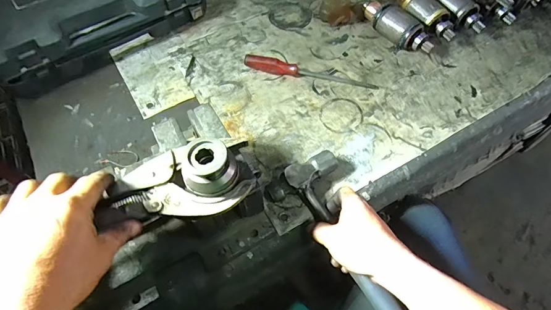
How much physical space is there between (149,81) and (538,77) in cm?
67.4

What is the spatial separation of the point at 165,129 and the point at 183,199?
10.6 cm

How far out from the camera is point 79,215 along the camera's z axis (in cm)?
28.3

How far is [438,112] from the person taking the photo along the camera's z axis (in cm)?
56.3

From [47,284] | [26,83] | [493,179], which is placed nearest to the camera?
[47,284]

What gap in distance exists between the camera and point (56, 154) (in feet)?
1.72

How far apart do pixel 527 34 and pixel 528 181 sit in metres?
0.61

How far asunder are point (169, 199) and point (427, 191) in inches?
17.82

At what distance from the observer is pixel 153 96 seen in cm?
57.5

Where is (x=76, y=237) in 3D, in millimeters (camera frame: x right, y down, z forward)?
(-159, 66, 277)

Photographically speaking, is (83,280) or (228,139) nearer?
(83,280)

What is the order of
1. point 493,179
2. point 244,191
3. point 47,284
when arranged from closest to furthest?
point 47,284, point 244,191, point 493,179

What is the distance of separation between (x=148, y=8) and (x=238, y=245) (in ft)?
1.45

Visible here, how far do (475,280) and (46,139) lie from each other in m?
0.66

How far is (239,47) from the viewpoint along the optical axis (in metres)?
0.63

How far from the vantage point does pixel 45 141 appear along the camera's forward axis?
0.54 meters

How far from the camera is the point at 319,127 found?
1.794 ft

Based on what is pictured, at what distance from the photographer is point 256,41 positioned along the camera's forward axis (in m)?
0.64

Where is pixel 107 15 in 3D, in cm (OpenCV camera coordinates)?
(-29.5, -24.4, 60.7)

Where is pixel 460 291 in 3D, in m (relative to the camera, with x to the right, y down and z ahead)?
(0.182, 0.134, 0.340)

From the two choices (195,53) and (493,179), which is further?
(493,179)

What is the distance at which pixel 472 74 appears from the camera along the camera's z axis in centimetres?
60.6
